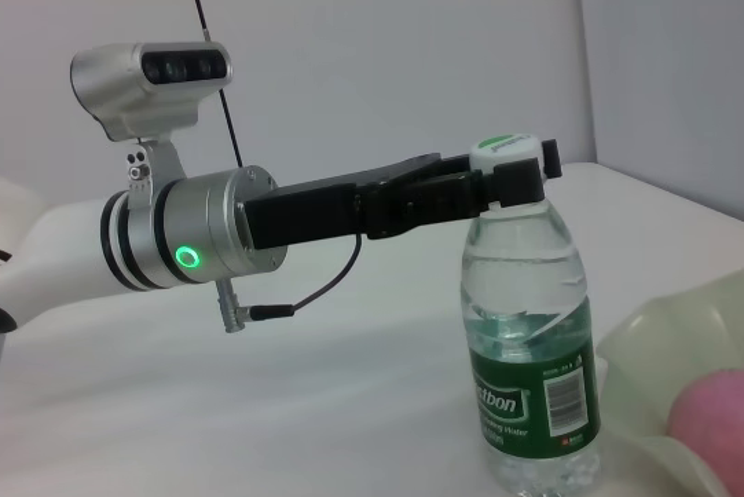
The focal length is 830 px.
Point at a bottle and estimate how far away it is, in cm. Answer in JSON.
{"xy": [534, 358], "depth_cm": 38.1}
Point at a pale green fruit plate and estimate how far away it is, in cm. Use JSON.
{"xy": [659, 351], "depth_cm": 44.7}
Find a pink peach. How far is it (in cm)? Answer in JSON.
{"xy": [740, 428], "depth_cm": 35.9}
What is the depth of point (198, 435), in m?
0.524
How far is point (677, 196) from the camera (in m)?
0.747
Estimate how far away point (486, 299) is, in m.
0.382
